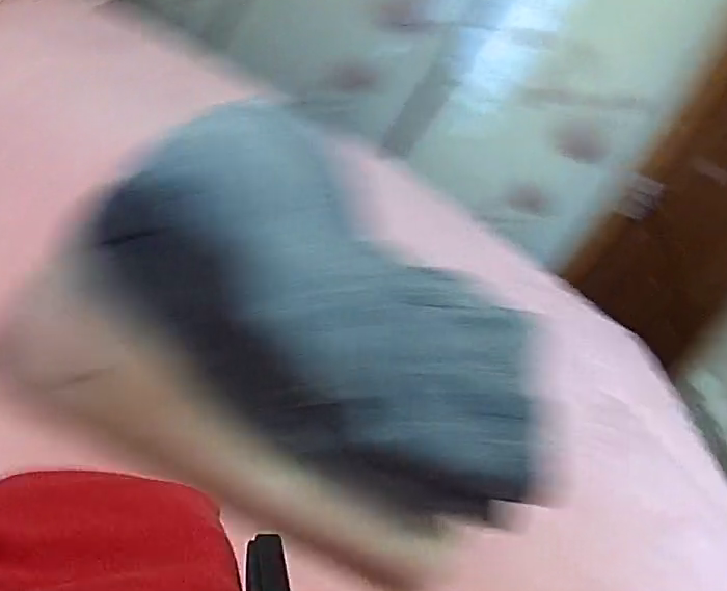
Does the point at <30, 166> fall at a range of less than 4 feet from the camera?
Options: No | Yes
Yes
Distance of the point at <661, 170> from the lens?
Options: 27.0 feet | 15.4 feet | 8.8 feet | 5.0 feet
8.8 feet
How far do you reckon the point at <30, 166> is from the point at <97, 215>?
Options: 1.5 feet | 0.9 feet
0.9 feet
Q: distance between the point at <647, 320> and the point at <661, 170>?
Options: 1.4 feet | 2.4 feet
2.4 feet
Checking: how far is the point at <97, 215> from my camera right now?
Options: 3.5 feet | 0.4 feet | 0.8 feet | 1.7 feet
0.8 feet
